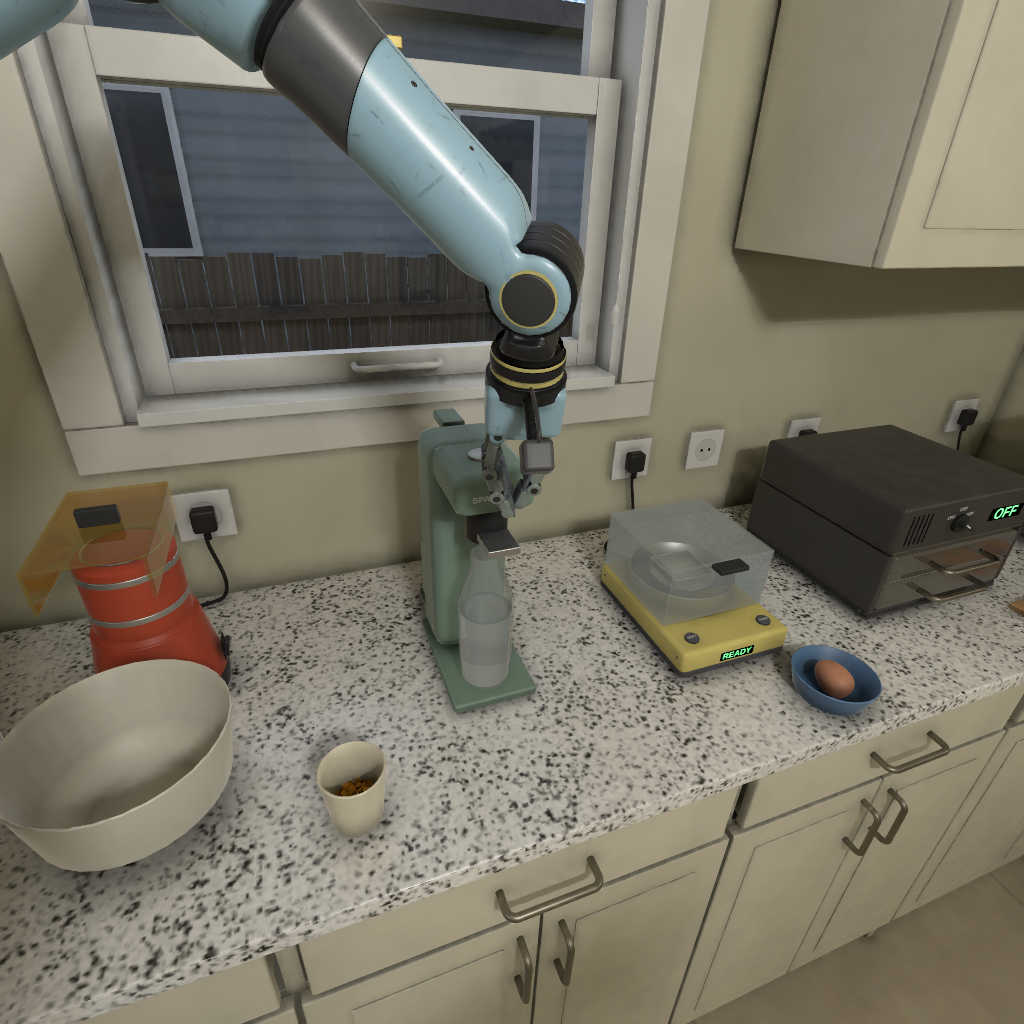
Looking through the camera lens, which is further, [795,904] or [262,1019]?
[795,904]

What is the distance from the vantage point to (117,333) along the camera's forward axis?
797 millimetres

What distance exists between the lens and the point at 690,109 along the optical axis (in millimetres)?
913

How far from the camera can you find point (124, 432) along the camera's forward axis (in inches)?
33.20

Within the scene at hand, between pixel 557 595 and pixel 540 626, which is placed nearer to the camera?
pixel 540 626

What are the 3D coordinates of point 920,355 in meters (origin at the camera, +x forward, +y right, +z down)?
(1.362, 0.940, -0.360)

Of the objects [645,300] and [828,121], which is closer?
[828,121]

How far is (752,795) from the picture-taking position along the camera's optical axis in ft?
2.70

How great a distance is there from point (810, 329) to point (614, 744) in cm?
94.3

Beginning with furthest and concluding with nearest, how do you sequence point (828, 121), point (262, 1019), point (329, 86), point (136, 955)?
point (828, 121) > point (262, 1019) > point (136, 955) > point (329, 86)

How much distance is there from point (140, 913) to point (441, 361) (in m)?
0.80

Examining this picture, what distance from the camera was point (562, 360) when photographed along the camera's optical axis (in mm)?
488

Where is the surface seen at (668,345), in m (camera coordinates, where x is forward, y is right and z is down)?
(1.113, 0.294, -0.313)

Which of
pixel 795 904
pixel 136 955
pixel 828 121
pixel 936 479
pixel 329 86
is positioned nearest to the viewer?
pixel 329 86

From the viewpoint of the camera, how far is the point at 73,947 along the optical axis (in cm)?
54.3

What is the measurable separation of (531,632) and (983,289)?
1304 mm

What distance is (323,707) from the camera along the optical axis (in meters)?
0.80

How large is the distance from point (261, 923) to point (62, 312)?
29.62 inches

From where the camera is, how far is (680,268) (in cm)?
104.8

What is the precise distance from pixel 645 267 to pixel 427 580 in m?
0.64

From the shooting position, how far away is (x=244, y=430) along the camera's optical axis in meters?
0.90

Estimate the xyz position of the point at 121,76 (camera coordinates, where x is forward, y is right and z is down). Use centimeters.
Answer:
(71.9, -47.4, -52.9)

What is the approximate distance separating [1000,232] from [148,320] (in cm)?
122.2
